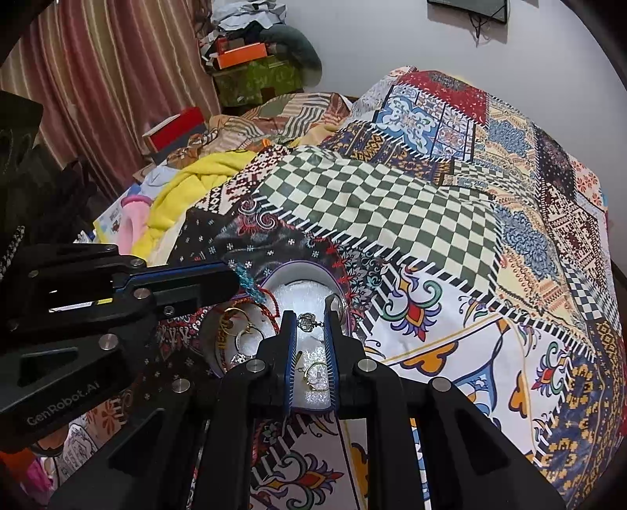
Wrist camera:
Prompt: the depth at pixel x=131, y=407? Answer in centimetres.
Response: 13.7 centimetres.

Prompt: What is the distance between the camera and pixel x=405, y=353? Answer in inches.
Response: Pixel x=405, y=353 sits about 5.9 inches away.

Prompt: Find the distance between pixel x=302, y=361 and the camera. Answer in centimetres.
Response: It's 13.0 centimetres away.

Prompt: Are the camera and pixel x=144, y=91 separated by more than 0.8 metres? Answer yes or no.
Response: yes

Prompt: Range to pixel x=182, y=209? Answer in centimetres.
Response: 35.3 centimetres, roughly.

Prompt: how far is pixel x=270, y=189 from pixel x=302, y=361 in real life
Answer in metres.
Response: Roughly 0.172 metres.

